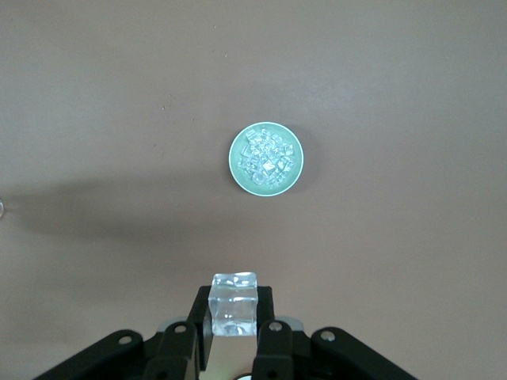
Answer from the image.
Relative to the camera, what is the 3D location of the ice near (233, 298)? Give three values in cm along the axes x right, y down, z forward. (-1.0, 4.9, 13.9)
